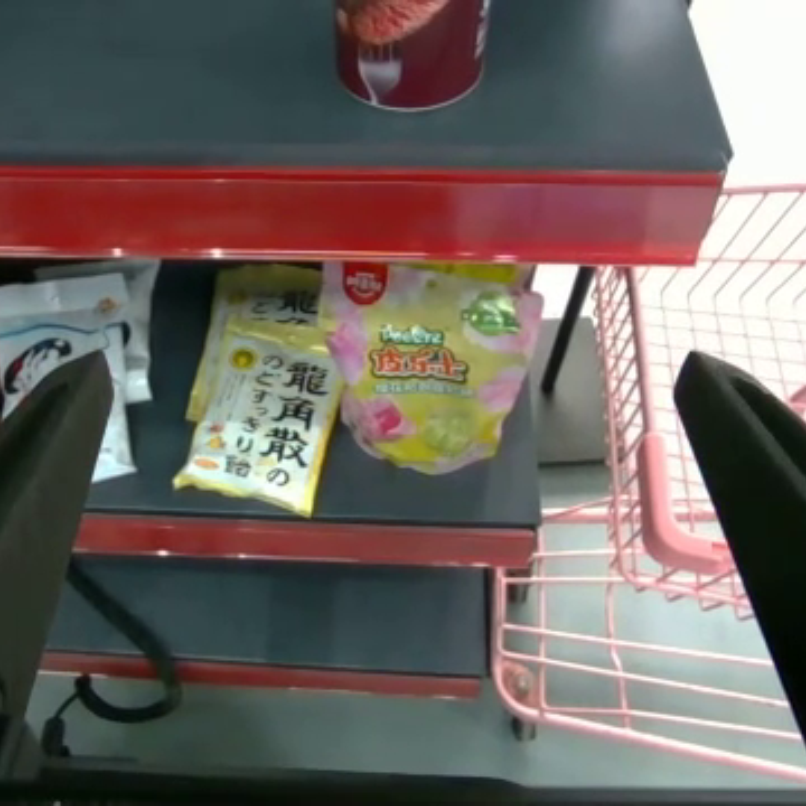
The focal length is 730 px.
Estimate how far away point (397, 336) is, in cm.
58.8
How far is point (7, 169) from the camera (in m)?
0.312
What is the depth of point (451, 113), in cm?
30.5
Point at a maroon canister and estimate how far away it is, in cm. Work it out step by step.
Location: (408, 41)
Edge pixels: (339, 54), (482, 54)
Size in pixels = 482 - 339 = 143 px
Actual size: about 5.8 cm
Distance = focal length * actual size / size in pixels = 730 * 5.8 / 143 = 29.6 cm
